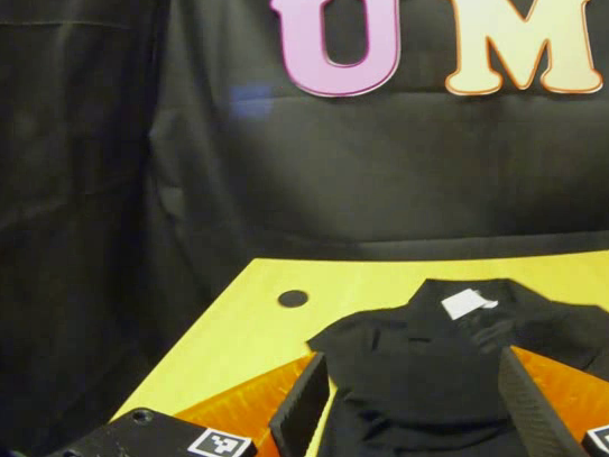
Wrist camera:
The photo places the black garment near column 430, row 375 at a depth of 333 millimeters.
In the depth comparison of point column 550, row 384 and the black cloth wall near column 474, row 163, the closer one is point column 550, row 384.
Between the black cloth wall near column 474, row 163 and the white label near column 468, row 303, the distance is 367 millimeters.
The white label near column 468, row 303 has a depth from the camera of 432 millimeters.
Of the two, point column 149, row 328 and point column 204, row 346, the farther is point column 149, row 328.
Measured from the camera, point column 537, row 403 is 82 millimeters away.
